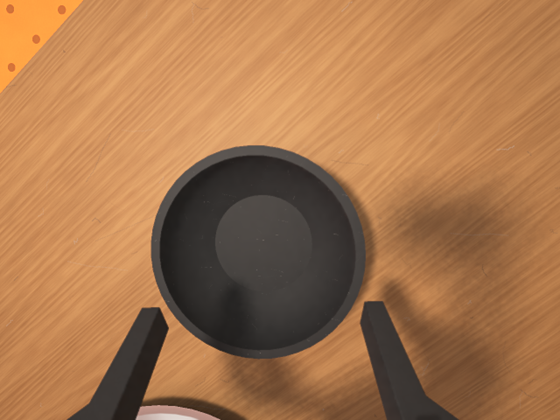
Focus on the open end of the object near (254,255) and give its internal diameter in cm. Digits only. 10
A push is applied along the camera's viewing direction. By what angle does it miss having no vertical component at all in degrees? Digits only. 83
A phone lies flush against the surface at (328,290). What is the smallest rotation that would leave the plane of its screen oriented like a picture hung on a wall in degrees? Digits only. 37
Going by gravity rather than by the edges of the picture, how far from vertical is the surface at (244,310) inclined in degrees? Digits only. 49
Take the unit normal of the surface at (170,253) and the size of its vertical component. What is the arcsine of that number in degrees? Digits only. 19
